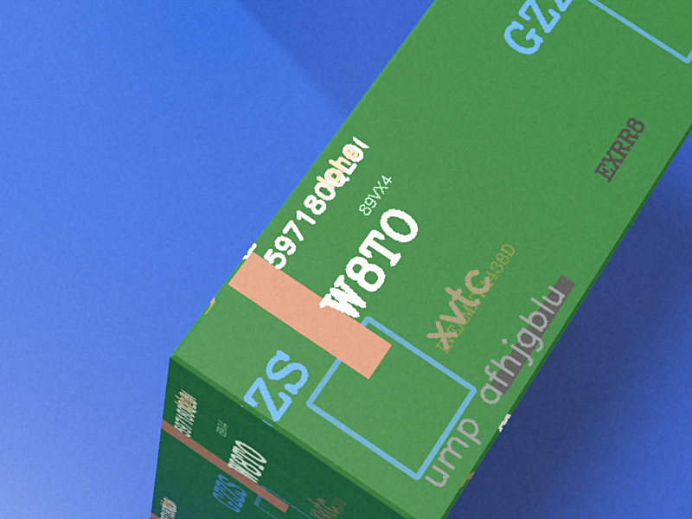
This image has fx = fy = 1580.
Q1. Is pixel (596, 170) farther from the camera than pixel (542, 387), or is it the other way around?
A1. pixel (542, 387)

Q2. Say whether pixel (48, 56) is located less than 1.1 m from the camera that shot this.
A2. yes

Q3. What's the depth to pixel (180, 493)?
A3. 0.394 m

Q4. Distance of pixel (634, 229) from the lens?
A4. 0.551 m

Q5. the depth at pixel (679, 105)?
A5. 0.327 m

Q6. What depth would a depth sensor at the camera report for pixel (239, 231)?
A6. 0.530 m

